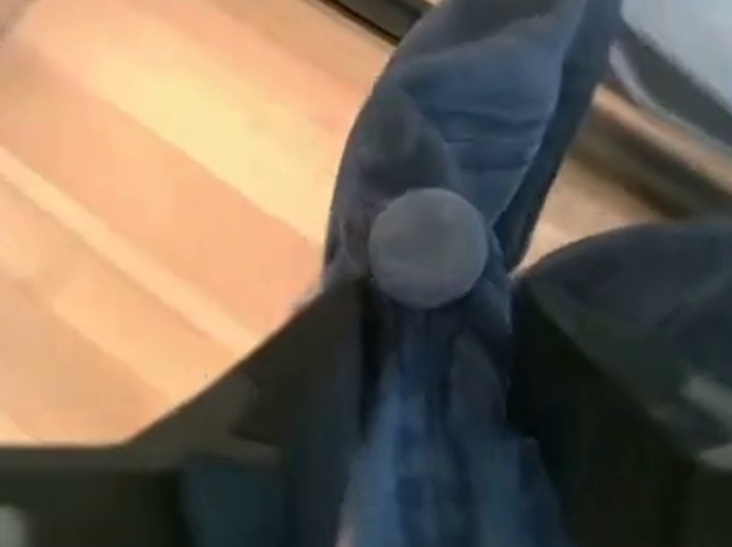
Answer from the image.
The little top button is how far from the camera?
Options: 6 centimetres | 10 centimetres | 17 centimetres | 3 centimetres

10 centimetres

